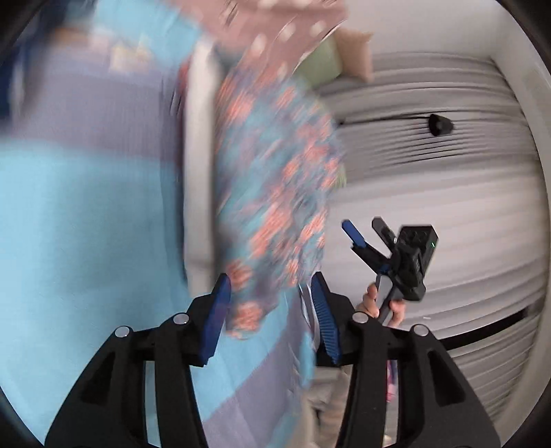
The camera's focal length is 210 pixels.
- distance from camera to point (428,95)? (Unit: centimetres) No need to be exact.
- Approx. 95 cm.
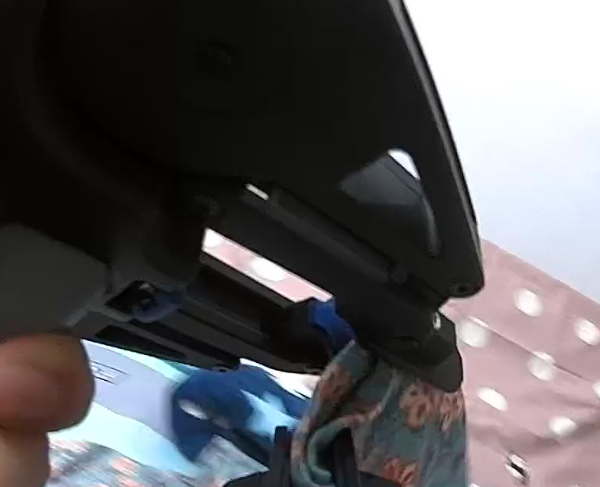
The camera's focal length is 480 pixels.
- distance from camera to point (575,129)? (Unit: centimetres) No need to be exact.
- Approx. 125 cm.
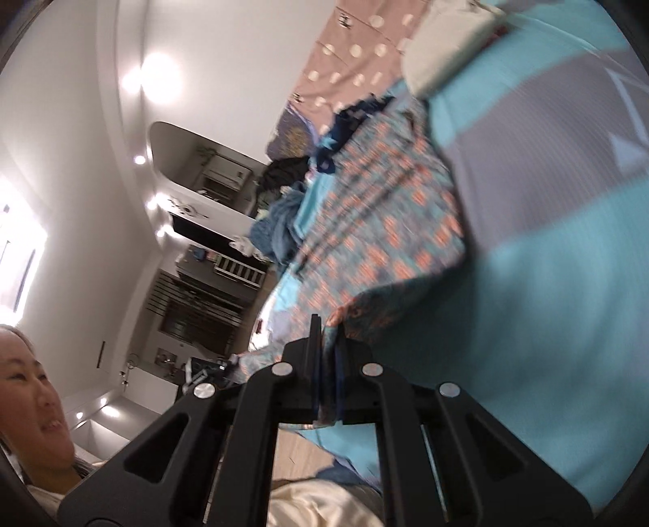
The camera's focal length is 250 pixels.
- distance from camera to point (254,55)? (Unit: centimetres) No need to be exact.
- Approx. 117 cm.
